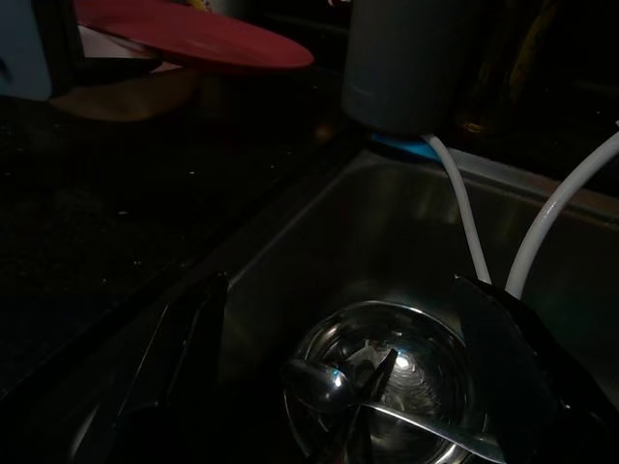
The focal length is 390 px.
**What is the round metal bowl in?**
The round metal bowl is in the sink.

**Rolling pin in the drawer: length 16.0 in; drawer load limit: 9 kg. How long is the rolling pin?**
16.0 in

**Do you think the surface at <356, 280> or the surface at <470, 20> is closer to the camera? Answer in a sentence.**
The closer one is the surface at <470, 20>.

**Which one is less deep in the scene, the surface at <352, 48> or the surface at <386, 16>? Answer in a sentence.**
The surface at <386, 16> is the nearer one.

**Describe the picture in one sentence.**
A dimly lit sink holds a shiny metal bowl with a spoon, beside a dark counter with a red item, a dark container and white tubes nearby.

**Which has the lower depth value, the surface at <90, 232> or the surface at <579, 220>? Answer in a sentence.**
It looks like the surface at <90, 232> is nearer.

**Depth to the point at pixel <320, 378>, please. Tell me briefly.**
Around 0.346 m.

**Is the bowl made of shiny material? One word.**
Yes

